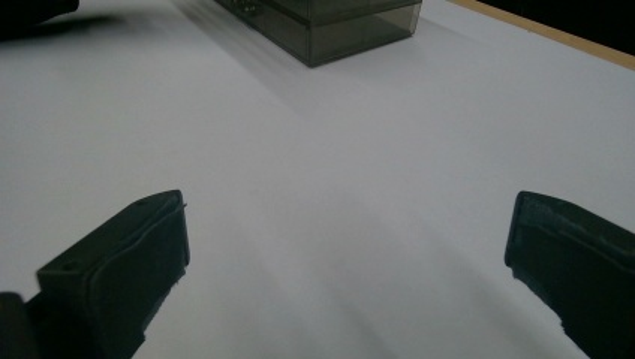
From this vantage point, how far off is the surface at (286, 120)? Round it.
23 centimeters
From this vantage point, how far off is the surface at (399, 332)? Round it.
13 centimeters
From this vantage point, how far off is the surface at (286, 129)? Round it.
23 centimeters
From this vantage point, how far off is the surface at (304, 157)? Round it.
21 centimeters
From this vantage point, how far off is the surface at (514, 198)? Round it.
19 centimeters
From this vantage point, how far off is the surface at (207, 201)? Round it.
18 centimeters
